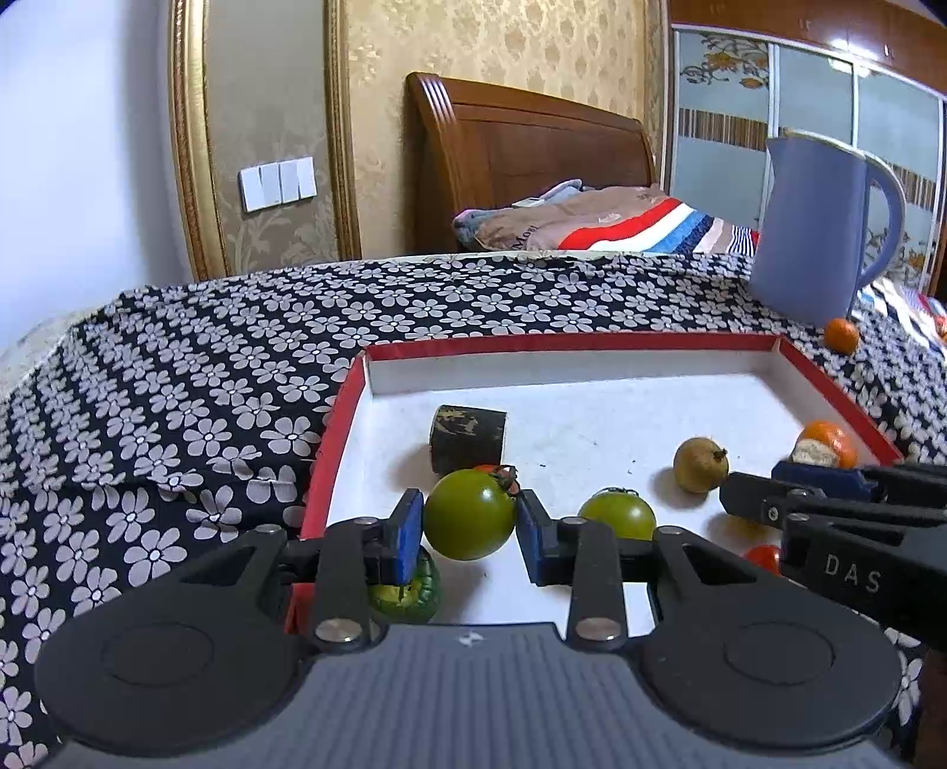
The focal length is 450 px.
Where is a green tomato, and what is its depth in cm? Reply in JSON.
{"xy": [468, 511], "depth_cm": 14.0}
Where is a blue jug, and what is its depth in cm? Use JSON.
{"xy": [807, 273], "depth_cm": 39.9}
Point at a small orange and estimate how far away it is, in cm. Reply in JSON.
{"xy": [840, 332], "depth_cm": 34.5}
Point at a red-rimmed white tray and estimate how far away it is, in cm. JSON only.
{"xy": [599, 409], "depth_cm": 26.6}
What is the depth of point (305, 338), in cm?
36.1
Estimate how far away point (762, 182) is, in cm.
249.5
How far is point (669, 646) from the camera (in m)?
0.052
